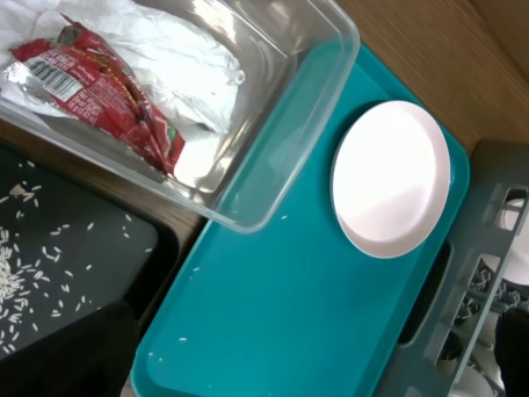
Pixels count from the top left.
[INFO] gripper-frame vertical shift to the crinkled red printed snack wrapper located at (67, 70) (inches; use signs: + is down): -1.4
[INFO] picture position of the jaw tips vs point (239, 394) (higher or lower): higher
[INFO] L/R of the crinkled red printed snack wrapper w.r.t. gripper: left
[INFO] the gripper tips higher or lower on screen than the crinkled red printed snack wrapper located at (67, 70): lower
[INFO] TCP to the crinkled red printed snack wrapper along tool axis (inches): 7.0
